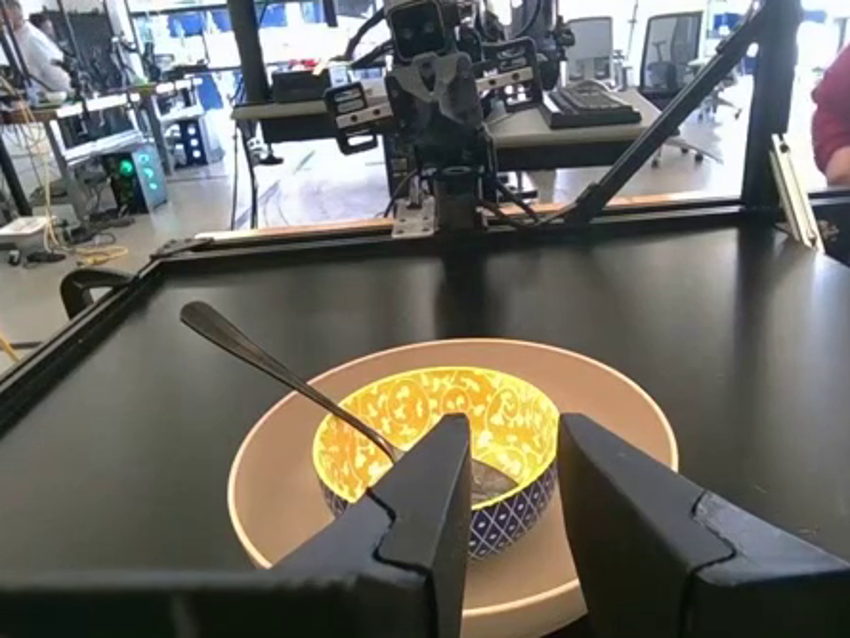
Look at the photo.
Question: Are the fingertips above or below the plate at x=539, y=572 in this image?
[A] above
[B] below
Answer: A

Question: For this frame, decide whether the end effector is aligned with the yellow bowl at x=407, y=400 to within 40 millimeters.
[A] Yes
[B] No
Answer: B

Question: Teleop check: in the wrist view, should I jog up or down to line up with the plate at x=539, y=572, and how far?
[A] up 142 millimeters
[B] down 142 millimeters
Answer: B

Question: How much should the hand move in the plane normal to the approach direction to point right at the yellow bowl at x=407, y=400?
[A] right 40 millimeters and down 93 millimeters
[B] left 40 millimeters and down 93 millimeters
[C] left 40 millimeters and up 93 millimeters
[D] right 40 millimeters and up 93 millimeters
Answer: B

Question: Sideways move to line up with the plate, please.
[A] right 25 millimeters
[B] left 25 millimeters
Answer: A

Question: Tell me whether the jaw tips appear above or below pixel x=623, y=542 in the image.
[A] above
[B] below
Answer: A

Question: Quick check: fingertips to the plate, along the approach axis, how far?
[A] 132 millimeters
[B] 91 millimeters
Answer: A

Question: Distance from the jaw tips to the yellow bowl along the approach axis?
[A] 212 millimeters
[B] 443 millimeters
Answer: A

